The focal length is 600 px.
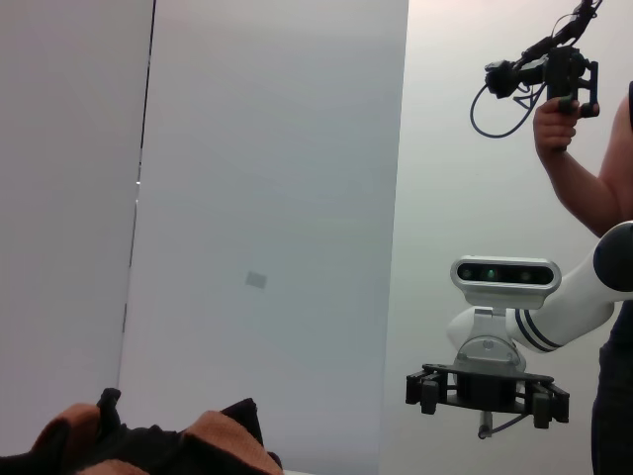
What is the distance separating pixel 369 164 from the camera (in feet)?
2.94

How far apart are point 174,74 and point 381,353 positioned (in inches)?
20.24

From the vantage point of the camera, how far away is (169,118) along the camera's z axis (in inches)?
35.43

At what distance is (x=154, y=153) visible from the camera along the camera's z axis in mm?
894

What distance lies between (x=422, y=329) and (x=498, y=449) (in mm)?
337

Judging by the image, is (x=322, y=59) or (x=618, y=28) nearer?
(x=322, y=59)

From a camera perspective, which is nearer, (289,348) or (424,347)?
(289,348)

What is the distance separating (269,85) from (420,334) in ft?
2.95

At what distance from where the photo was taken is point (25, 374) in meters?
0.67

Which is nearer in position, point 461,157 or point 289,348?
point 289,348

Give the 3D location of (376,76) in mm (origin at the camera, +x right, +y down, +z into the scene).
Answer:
(99, -245, 904)

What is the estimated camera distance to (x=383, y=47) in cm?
90.7

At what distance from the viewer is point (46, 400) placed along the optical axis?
71.0 cm

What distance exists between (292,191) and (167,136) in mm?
203

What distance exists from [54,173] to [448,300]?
1115 mm

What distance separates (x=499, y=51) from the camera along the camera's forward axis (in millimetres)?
1593

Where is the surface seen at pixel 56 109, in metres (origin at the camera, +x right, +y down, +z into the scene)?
(-0.291, -0.151, 0.700)

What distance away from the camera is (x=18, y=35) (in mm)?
629

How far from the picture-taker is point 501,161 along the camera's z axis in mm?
1578

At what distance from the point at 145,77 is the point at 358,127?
326 mm

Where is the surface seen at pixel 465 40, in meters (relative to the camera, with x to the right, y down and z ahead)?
(0.411, -0.530, 1.607)
